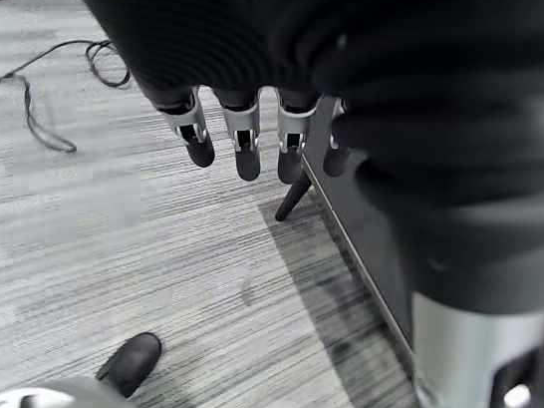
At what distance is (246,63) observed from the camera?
3.18 inches

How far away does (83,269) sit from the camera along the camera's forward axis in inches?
22.92

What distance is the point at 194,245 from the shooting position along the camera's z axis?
65.1 centimetres

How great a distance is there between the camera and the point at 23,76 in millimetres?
717

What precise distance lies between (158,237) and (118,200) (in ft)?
0.386

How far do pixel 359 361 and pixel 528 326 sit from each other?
0.671 meters

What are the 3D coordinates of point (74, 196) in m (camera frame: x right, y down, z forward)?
(-0.399, -0.016, 0.636)

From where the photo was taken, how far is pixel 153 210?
0.661 m

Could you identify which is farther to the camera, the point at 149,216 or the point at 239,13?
the point at 149,216

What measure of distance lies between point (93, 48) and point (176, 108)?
853 mm

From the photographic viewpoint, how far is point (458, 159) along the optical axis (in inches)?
2.11

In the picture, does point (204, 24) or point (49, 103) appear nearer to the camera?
point (204, 24)

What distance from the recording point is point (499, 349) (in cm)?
6.5

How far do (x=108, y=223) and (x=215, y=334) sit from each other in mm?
306

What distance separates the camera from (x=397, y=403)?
63.1 cm

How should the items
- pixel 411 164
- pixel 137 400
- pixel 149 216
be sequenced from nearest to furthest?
pixel 411 164 < pixel 137 400 < pixel 149 216

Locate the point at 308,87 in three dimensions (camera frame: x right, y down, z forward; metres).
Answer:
(0.009, -0.030, 0.080)

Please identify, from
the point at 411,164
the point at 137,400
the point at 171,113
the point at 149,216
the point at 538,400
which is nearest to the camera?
the point at 411,164

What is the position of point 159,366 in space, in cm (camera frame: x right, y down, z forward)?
(-19.8, 28.8, 54.8)

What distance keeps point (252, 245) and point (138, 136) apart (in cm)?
36.3

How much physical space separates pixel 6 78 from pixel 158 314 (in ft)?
2.063

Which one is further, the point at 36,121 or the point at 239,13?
the point at 36,121

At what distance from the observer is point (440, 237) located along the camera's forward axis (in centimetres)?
6.2
